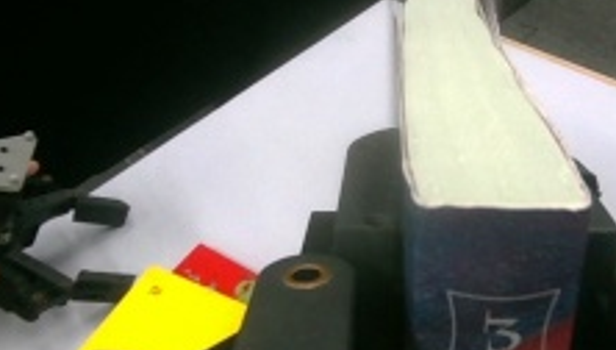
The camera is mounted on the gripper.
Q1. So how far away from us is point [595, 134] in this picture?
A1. About 44.2 cm

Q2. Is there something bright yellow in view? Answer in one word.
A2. Yes

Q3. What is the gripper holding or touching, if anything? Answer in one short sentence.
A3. It appears to be holding a thick, dark blue book.

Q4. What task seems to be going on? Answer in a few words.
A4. Handling a book with a gripper

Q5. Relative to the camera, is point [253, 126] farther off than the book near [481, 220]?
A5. Yes

